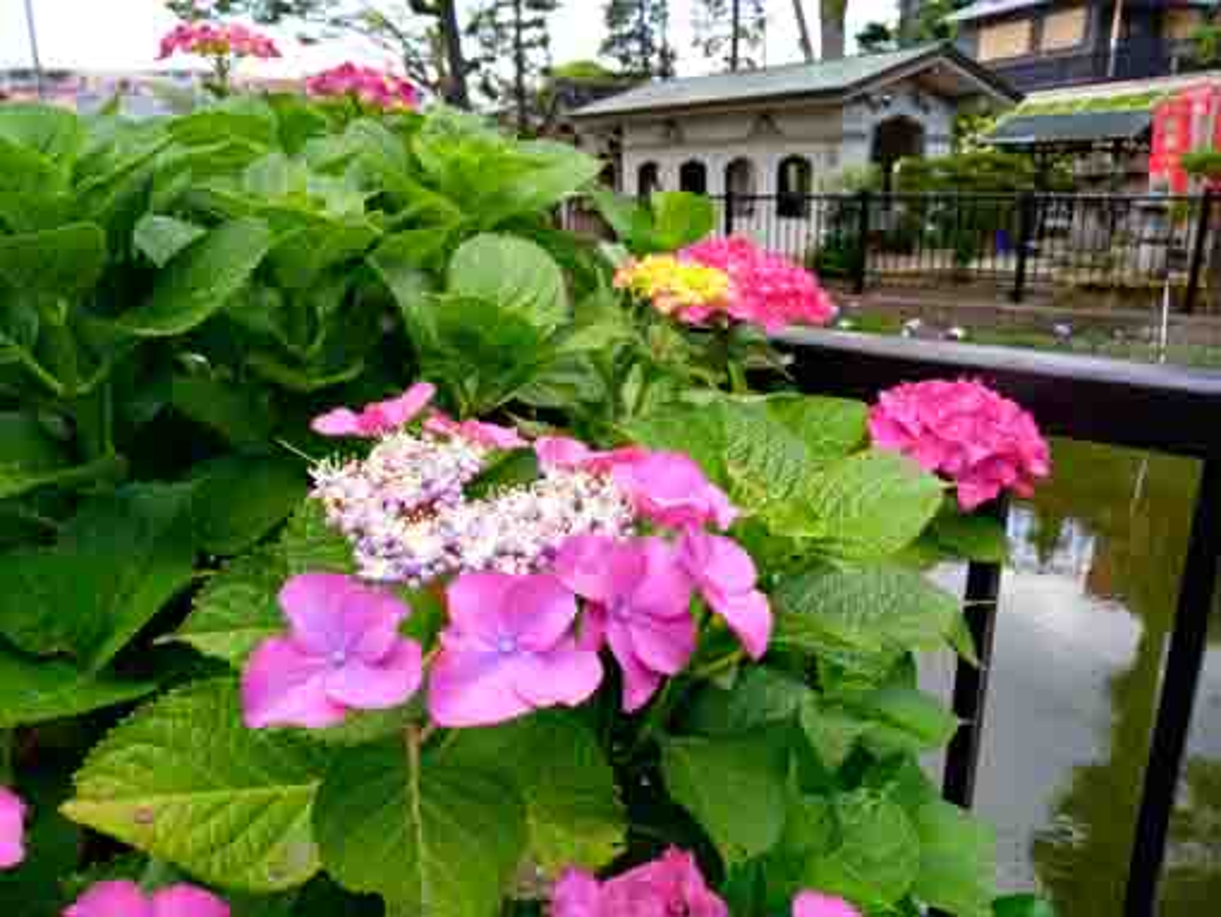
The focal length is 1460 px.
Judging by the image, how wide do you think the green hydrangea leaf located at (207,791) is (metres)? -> Somewhere near 0.082 m.
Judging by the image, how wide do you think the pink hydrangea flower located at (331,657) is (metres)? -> Somewhere near 0.066 m.
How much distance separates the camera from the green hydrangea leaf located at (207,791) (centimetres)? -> The camera is 51.6 cm from the green hydrangea leaf located at (207,791).
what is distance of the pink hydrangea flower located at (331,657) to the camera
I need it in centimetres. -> Around 50.4 cm.
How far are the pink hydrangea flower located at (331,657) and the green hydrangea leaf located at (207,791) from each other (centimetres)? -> Somewhere around 6.8 cm.
